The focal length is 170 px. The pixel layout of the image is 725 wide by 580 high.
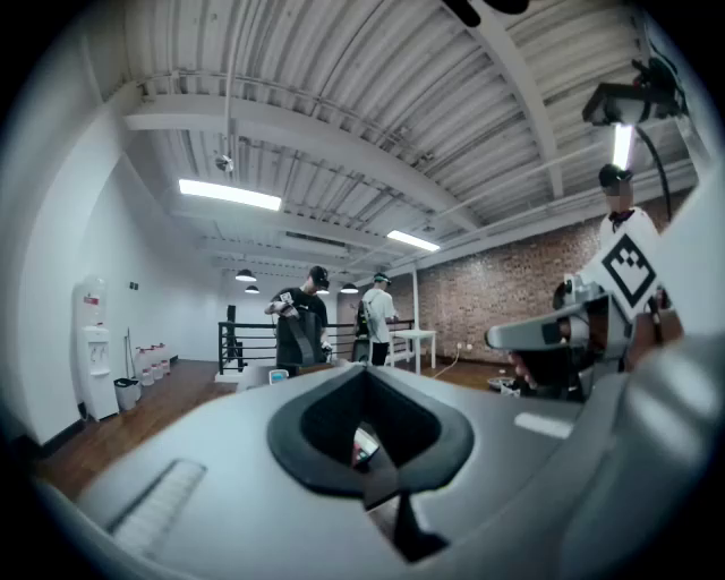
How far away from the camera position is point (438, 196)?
212.9 centimetres

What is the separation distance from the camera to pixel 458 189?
225.6cm

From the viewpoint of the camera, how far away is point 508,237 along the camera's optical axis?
266.4 centimetres

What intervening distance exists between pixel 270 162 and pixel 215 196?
2.599 feet

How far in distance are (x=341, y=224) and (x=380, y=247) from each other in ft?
3.25

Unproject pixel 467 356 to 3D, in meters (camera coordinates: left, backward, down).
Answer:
(-2.289, -3.227, 1.586)

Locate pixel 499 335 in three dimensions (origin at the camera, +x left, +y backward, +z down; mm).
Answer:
(-137, -141, 52)

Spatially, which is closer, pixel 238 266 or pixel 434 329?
pixel 434 329

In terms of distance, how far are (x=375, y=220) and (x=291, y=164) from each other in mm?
1852

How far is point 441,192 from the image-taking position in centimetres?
219.8

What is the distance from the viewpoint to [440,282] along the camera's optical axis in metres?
4.06

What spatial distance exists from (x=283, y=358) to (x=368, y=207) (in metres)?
2.67

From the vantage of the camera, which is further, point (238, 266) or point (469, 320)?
point (238, 266)

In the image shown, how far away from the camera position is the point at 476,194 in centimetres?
228.6

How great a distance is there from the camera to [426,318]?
4.29 meters

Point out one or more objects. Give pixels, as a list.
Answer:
- calculator [363,445]

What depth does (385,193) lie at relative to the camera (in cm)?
245.0

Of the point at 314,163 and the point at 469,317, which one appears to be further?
the point at 469,317
